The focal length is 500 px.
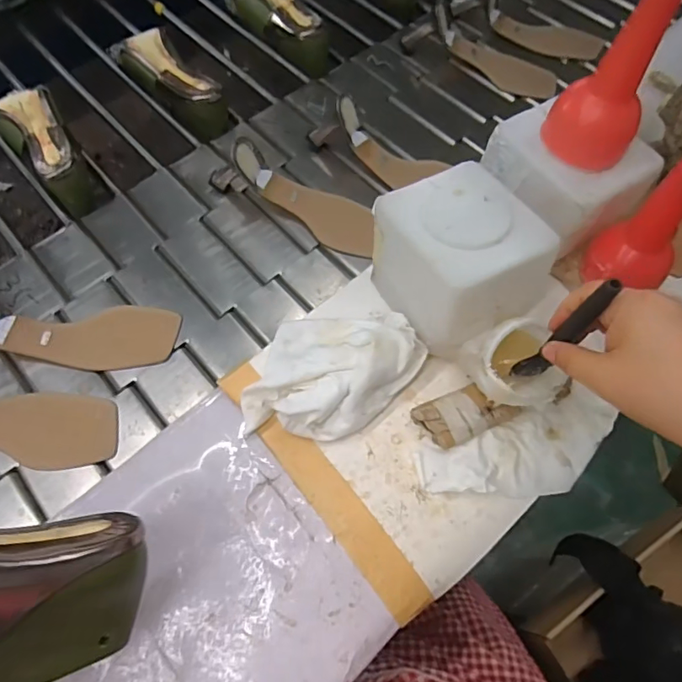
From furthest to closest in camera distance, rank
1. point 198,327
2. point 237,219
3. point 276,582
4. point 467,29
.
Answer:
point 467,29, point 237,219, point 198,327, point 276,582

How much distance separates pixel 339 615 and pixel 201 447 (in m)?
0.173

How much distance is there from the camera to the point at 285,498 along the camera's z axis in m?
0.407

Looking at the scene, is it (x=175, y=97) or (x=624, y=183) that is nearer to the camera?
(x=624, y=183)

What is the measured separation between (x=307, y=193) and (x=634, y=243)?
14.03 inches

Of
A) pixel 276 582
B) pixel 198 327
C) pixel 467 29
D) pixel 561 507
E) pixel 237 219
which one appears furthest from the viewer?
pixel 561 507

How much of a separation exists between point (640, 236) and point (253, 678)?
1.530 ft

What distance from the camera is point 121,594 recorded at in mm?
307

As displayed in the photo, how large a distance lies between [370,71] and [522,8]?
0.302m

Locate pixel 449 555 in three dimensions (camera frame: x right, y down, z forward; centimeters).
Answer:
(8.6, 17.1, 39.9)

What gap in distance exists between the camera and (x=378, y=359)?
0.417 metres

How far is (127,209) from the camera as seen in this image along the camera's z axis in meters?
0.615

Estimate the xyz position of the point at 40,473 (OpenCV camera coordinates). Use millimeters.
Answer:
(-281, 124, 468)

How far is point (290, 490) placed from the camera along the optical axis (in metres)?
0.409

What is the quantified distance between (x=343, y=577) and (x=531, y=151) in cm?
39.1

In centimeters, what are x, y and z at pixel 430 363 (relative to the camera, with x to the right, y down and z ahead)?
(8.4, 2.1, 46.6)

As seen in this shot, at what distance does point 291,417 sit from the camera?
412 millimetres

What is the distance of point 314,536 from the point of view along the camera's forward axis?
398 mm

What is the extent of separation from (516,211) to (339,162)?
0.339 metres

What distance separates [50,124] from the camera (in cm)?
60.8

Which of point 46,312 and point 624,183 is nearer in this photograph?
point 624,183

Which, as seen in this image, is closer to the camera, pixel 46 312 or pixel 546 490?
pixel 546 490

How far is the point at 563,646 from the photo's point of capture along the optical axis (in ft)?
1.944
